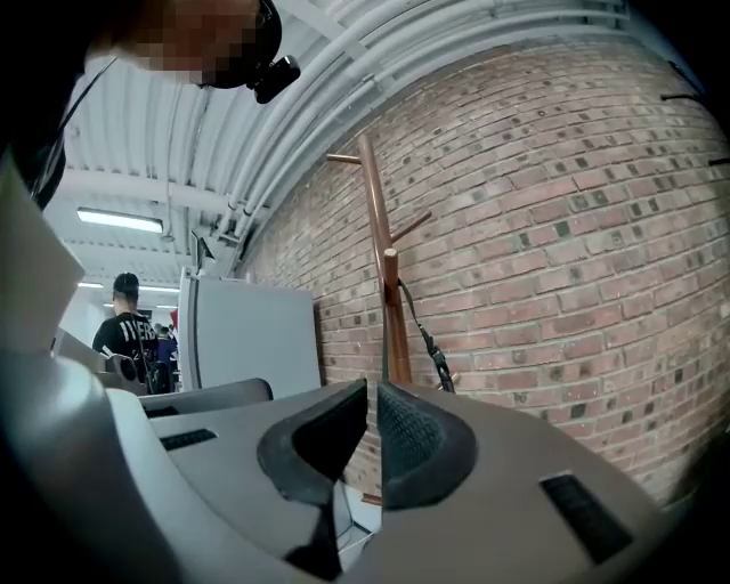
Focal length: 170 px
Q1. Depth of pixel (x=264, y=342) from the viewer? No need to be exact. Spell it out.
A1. fifty-eight centimetres

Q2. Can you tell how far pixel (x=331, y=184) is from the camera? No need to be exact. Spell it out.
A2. ninety-two centimetres

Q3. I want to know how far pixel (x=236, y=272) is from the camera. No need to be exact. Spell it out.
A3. two hundred seventy-seven centimetres

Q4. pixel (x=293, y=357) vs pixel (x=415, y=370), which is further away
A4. pixel (x=293, y=357)

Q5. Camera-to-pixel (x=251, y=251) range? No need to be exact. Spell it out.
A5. two hundred eight centimetres

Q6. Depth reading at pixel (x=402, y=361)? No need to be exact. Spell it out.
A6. twenty-three centimetres

